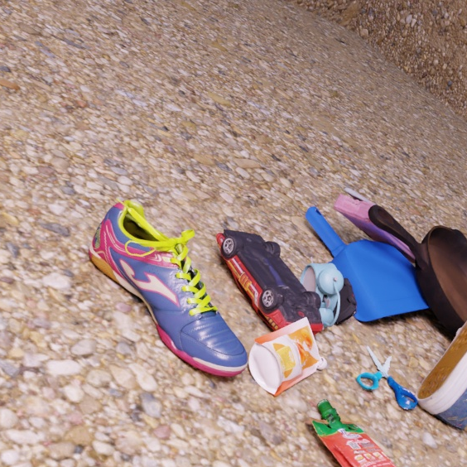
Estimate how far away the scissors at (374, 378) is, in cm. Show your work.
Edges: (357, 376), (416, 406)
Physical span across the view ≈ 8.9 cm
Apparent span = √((416 − 357)² + (406 − 376)²) = 66 px
Focal length ≈ 760 px
Distance = focal length × physical span ÷ apparent span = 760 × 8.9 ÷ 66 = 102.5 cm
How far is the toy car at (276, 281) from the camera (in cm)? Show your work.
Edges: (234, 230), (313, 331)
Physical span across the view ≈ 16.9 cm
Apparent span = √((313 − 234)² + (331 − 230)²) = 128 px
Distance = focal length × physical span ÷ apparent span = 760 × 16.9 ÷ 128 = 100.3 cm
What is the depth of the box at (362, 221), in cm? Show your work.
Edges: (338, 196), (415, 259)
Physical span across the view ≈ 17.1 cm
Apparent span = √((415 − 338)² + (259 − 196)²) = 99 px
Distance = focal length × physical span ÷ apparent span = 760 × 17.1 ÷ 99 = 131.3 cm
